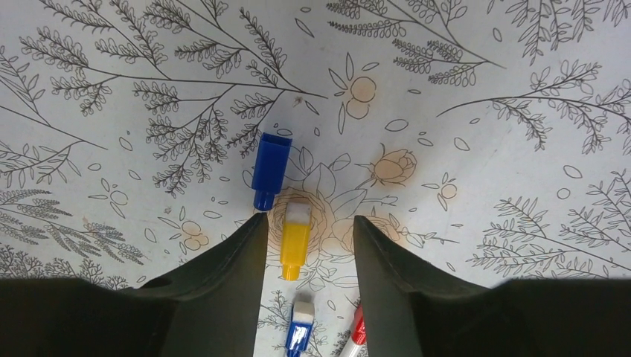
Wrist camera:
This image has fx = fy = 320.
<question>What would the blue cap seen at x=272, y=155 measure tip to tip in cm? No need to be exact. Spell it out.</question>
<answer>Three centimetres.</answer>
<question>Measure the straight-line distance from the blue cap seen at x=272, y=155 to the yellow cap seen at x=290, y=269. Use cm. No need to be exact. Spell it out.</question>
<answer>Six centimetres.</answer>
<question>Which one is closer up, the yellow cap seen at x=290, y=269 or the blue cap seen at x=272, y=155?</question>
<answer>The blue cap.</answer>
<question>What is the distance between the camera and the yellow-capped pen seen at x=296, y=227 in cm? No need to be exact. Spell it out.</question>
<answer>Fifteen centimetres.</answer>
